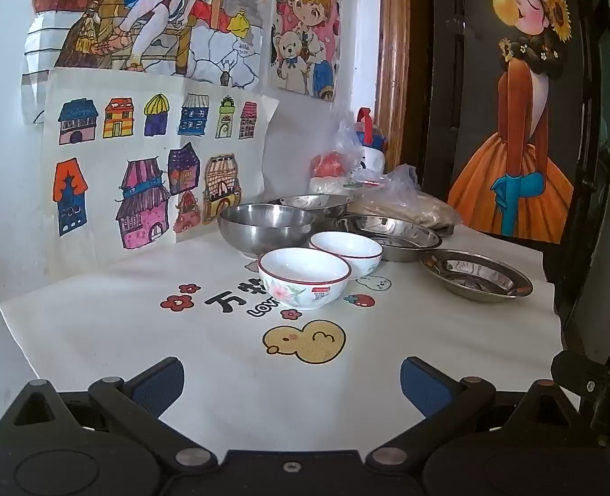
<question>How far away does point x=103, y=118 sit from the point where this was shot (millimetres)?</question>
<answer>~303 millimetres</answer>
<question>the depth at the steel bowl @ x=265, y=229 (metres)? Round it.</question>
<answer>~0.37 metres</answer>
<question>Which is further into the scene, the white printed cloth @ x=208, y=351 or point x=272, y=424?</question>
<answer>the white printed cloth @ x=208, y=351</answer>
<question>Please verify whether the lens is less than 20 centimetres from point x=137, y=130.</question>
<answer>no</answer>
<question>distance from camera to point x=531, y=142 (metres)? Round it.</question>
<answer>~0.94 metres</answer>
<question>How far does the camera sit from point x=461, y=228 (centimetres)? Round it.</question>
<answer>~67 centimetres</answer>
